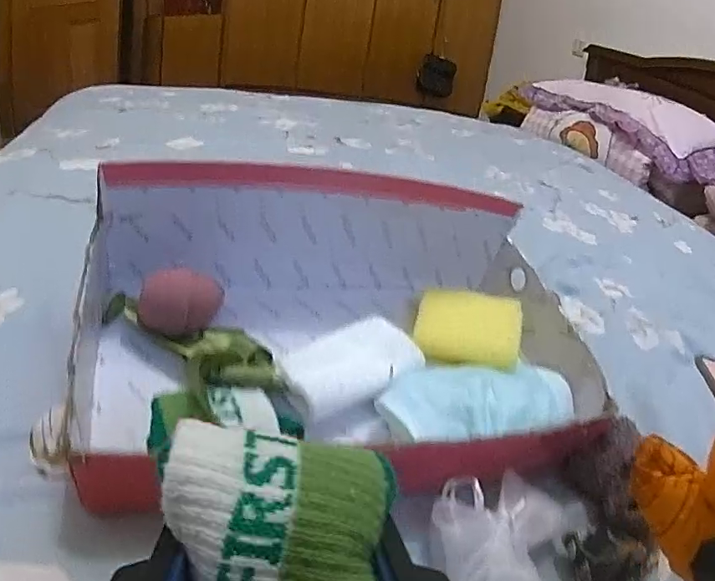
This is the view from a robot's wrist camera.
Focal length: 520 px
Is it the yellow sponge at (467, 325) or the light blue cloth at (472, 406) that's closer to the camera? The light blue cloth
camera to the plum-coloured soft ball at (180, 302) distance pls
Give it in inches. 10.5 inches
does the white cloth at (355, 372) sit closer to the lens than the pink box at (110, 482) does No
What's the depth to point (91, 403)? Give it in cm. 22.2 centimeters
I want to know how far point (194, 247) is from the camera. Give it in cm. 30.9 centimeters
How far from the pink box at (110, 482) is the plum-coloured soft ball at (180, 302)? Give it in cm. 11.8 centimeters
